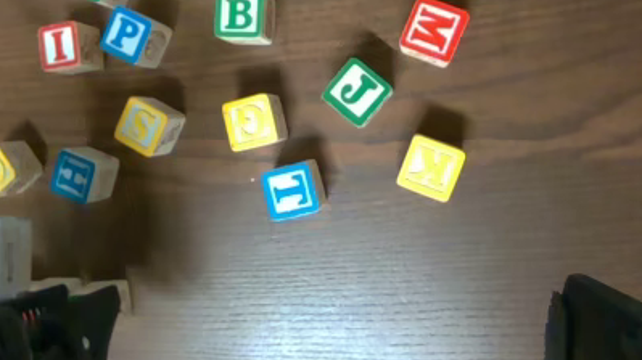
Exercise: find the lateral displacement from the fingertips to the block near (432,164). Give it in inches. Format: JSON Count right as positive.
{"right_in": 3.4}
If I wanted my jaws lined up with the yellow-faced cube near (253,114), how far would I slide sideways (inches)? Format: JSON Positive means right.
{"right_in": -0.6}
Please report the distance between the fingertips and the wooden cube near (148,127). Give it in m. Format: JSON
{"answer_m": 0.257}
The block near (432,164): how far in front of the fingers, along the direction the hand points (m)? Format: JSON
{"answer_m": 0.189}
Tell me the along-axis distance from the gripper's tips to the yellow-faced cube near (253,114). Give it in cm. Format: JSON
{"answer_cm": 22.3}
